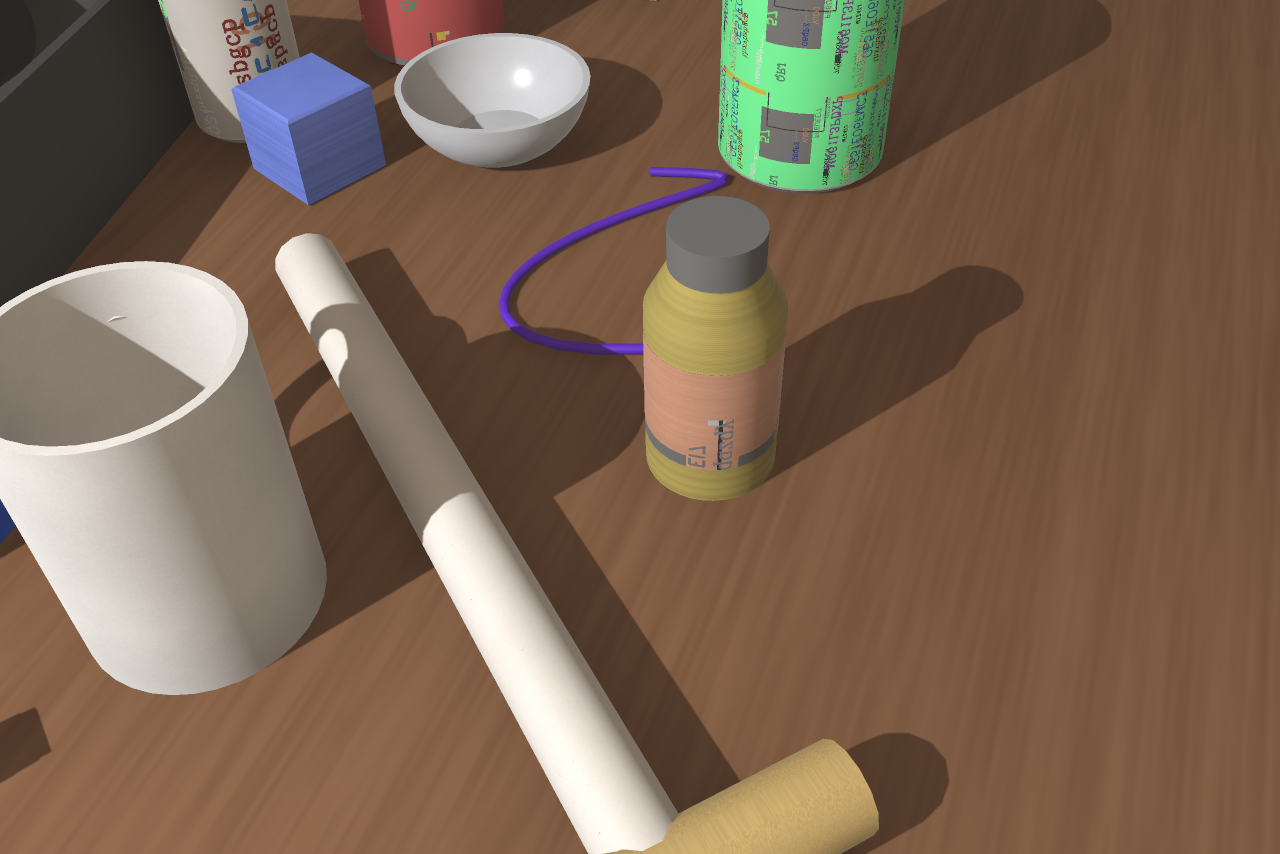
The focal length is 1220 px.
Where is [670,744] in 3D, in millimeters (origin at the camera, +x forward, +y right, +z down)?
(343, 9, 89)

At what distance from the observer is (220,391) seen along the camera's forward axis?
0.990ft

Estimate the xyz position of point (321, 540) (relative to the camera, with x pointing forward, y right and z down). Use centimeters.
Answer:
(39.8, -10.4, 3.7)

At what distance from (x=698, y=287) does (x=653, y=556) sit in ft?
0.297

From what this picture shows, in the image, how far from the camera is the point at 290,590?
35.8 centimetres

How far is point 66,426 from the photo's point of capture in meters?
0.354

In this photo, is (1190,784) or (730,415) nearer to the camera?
(1190,784)

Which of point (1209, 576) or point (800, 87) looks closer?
point (1209, 576)

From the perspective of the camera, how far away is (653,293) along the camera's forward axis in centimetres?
37.0

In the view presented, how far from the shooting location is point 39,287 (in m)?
0.330

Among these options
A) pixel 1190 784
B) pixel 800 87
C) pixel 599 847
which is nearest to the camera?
pixel 599 847

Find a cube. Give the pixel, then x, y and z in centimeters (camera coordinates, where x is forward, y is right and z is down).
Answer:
[310, 127], at (51.0, -13.7, -12.5)

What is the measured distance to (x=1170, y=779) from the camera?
0.333 m

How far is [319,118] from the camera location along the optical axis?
511 millimetres

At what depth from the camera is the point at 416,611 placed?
37.7cm

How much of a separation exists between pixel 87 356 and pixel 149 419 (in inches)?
1.22

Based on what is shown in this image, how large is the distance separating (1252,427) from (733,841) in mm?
252

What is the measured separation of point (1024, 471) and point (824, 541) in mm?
77
